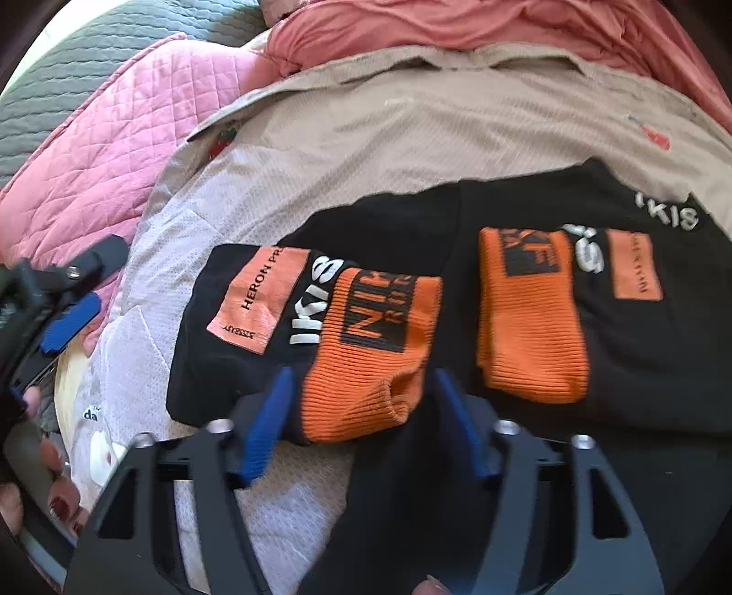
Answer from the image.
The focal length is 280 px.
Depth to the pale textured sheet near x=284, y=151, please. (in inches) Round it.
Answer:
The pale textured sheet near x=284, y=151 sits about 11 in away.
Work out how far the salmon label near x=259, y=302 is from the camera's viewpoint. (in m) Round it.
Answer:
About 0.16 m.
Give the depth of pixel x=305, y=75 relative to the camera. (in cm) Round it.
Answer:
About 29 cm.
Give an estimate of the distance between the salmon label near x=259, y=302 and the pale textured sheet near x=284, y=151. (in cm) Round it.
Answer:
About 20 cm.
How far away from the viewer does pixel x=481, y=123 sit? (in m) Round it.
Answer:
Estimated at 0.20 m.
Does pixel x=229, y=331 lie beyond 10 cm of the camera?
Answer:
Yes.
